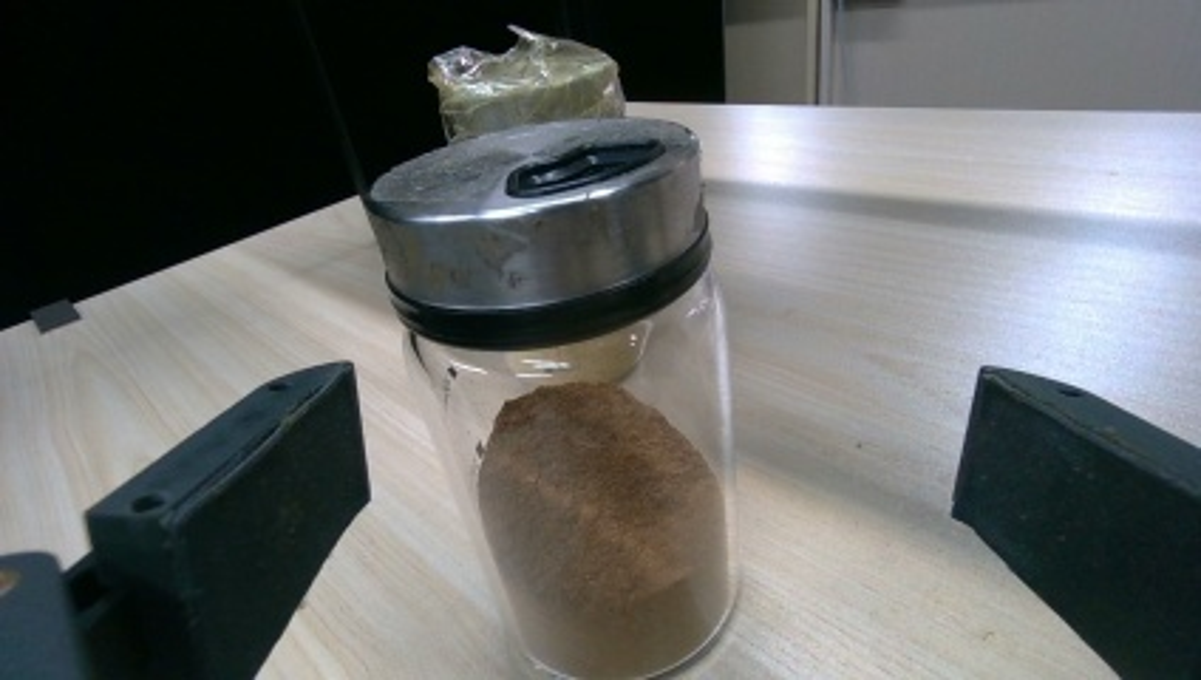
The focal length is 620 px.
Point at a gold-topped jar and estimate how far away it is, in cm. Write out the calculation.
Pixel: (531, 75)
Opposite edges: (439, 90), (615, 63)
Apparent size = sqrt((615 - 439)**2 + (90 - 63)**2) = 178 px
Actual size ~ 5.2 cm
Distance from the camera = focal length * actual size / apparent size = 620 * 5.2 / 178 = 18.1 cm
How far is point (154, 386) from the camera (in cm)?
28.7
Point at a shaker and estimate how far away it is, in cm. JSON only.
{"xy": [579, 398], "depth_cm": 9.5}
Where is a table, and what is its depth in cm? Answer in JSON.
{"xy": [919, 284], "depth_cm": 25.4}
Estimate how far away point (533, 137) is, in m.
0.113
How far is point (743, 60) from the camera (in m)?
1.771
